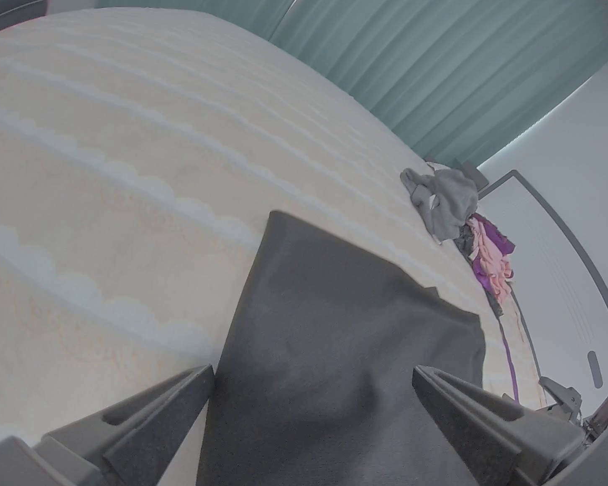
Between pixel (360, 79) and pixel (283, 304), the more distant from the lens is pixel (360, 79).
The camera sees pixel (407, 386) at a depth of 122 mm.
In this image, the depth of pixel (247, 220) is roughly 150 mm.
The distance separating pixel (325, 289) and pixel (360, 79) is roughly 1535 mm.
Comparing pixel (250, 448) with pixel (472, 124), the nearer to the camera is pixel (250, 448).
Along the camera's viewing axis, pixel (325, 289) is 135 mm out.
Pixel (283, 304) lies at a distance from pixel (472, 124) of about 1848 mm.
